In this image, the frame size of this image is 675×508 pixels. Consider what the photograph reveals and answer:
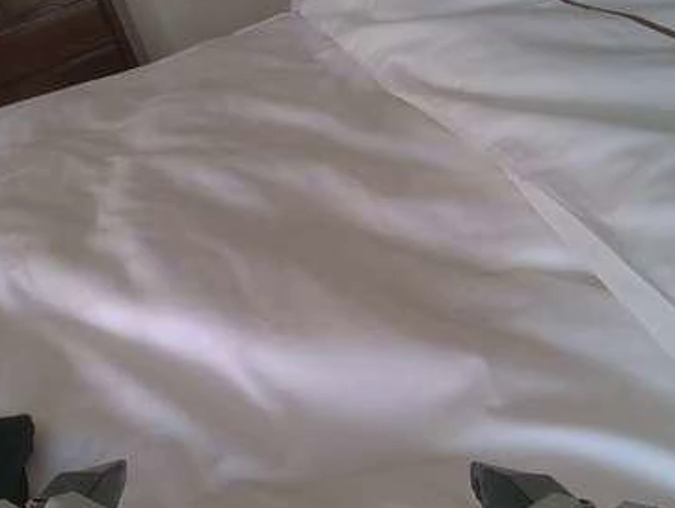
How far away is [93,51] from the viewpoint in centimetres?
280.8

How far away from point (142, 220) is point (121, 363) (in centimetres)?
18.7

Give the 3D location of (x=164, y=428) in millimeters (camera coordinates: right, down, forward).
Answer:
(-105, 107, 429)

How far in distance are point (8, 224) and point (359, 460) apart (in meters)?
0.567

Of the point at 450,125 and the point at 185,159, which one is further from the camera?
the point at 185,159

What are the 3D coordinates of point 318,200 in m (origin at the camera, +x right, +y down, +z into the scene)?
(-0.017, -0.044, 0.619)

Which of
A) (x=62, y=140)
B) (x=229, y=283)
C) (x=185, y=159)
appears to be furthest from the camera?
(x=62, y=140)

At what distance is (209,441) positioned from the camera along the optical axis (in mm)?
409

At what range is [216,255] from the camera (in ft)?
1.833

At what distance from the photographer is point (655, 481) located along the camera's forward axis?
0.978 ft

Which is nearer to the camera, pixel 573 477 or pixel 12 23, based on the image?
pixel 573 477

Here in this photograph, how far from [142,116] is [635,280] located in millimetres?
808

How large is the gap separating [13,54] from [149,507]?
9.155 ft

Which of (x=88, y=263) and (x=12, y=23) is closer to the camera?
(x=88, y=263)

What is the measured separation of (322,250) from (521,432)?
0.776 ft

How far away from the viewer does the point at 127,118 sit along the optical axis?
41.57 inches

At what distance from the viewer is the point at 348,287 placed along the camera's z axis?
483 mm

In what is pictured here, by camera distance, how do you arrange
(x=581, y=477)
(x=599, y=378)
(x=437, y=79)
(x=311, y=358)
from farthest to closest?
(x=437, y=79) → (x=311, y=358) → (x=599, y=378) → (x=581, y=477)

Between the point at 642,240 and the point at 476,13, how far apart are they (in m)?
0.409

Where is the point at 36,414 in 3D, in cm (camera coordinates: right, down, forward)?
(-20.7, 11.0, 47.5)

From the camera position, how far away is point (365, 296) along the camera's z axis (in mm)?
466

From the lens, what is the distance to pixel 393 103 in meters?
0.779

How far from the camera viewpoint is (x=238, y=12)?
3.313 meters
